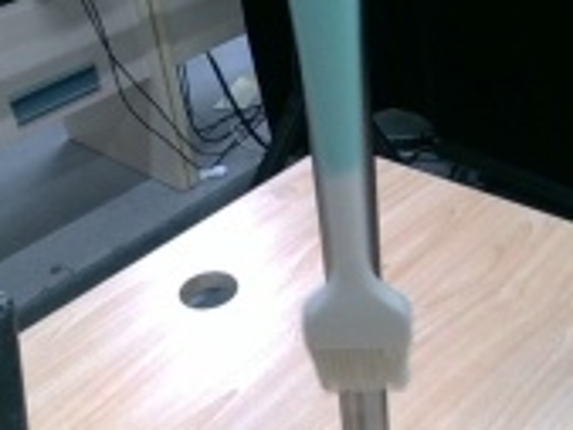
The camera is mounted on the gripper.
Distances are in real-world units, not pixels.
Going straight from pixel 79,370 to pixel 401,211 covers 12.4in.
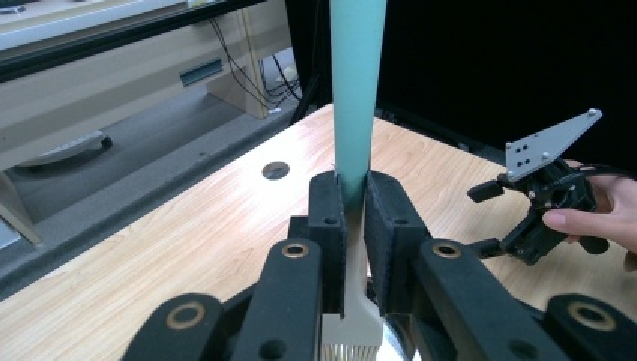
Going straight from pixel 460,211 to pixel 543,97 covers 23.6in.
